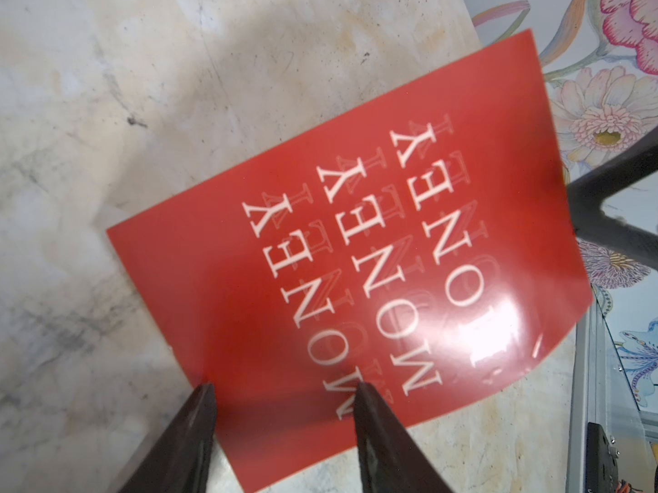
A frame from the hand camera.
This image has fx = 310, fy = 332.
Q1. How far do you have to raise or lower the gripper, in its own frame, to point straight at the red MONEY card at (350, 267)? [cm] Answer in JSON. Use signs: + is down.
A1. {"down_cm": -3.6}

Q2. Which direction and how far sideways to align the fingertips with the red MONEY card at (350, 267)? [cm] Answer in JSON. Positive means right.
A2. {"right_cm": 2.0}

